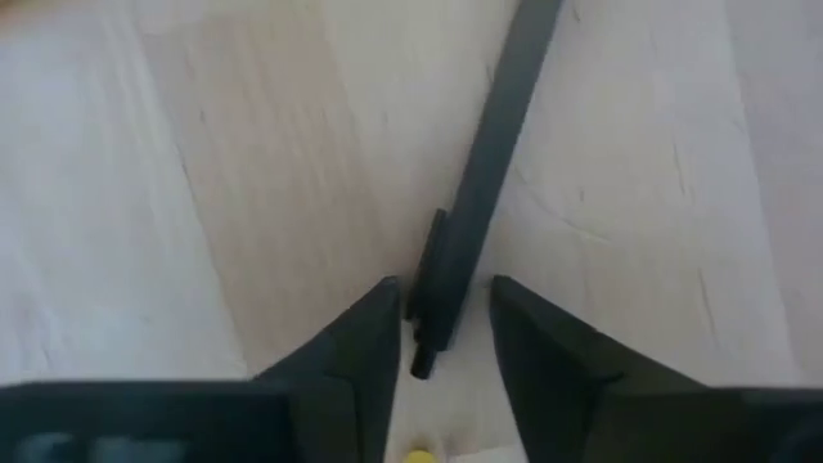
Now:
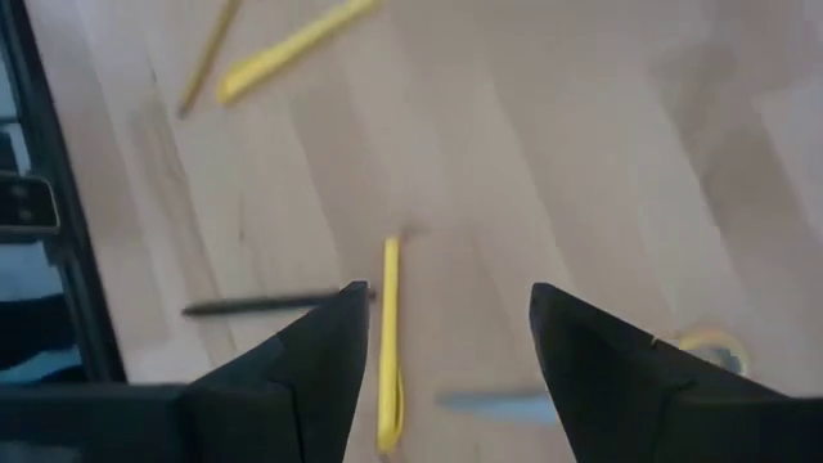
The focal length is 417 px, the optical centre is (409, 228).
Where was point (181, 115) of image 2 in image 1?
out of view
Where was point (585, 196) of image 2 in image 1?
out of view
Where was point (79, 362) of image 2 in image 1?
out of view
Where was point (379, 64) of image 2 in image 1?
out of view
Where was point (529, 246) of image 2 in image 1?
out of view
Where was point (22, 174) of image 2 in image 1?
out of view
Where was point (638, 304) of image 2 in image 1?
out of view
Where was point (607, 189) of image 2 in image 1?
out of view
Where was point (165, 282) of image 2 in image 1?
out of view
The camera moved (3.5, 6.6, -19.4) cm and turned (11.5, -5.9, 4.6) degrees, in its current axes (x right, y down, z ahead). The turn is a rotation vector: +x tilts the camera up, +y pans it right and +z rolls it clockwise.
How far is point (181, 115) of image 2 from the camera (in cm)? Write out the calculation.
Match in image 1: out of view, so can't triangulate
Depth by eye ≈ 31.5 cm
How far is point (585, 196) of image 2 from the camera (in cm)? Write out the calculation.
Match in image 1: out of view, so can't triangulate
Depth by eye ≈ 26.5 cm
